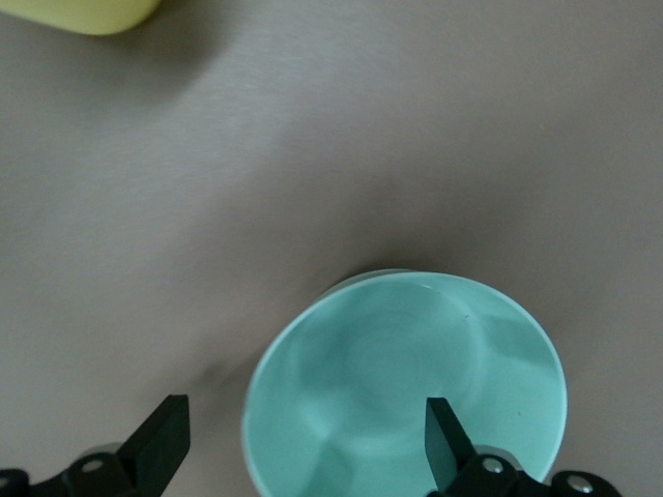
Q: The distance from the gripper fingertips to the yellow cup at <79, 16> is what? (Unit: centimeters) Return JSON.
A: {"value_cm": 16.3}
